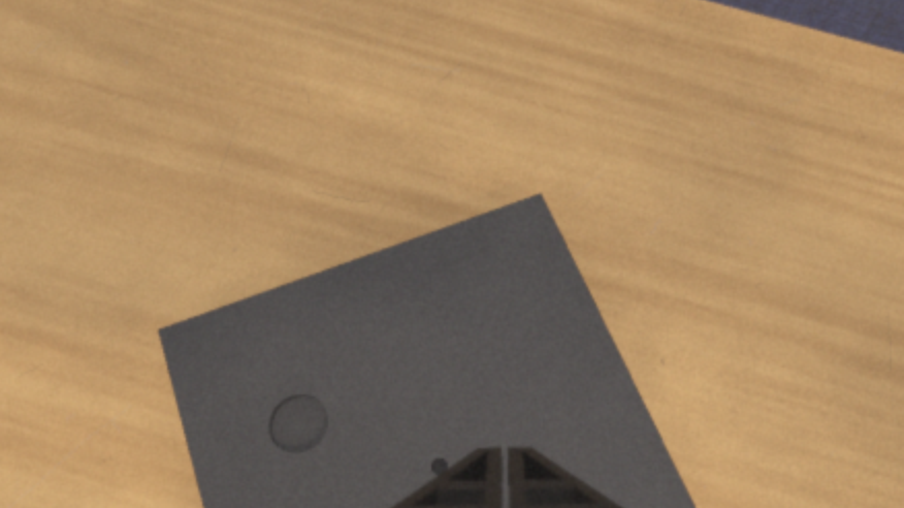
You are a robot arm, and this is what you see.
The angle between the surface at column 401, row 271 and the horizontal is 0°.
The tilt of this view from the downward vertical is 24°.
